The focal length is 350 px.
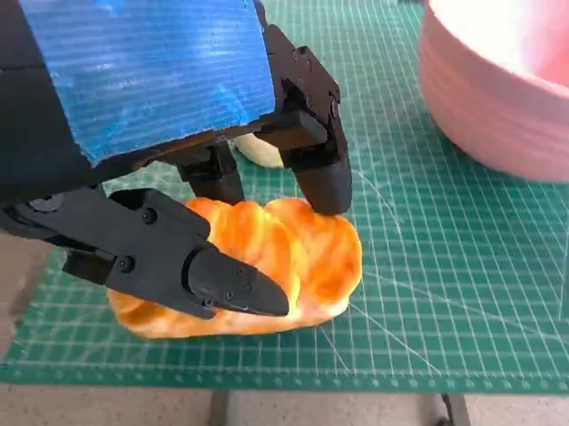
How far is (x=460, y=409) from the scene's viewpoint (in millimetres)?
169

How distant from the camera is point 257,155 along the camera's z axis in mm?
246

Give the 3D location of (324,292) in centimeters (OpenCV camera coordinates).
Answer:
(1.8, 3.4, 15.2)

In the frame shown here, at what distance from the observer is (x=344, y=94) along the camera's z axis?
1.031 feet

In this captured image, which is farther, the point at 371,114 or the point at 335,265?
the point at 371,114

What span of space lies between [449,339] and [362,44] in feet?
1.013

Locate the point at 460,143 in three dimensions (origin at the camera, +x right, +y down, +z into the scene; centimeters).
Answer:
(12.5, -5.1, 24.5)

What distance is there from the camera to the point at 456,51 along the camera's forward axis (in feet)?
0.645

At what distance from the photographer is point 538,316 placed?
0.656ft

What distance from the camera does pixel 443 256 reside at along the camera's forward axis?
0.220m

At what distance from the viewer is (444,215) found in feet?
0.787

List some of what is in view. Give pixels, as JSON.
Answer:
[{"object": "golden bread", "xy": [267, 266]}]

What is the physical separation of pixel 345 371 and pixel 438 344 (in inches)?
2.13

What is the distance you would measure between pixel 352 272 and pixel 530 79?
0.130 metres

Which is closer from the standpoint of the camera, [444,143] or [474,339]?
[474,339]

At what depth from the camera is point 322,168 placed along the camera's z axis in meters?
0.138

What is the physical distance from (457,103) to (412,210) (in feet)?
0.243

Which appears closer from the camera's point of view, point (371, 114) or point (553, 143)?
point (553, 143)
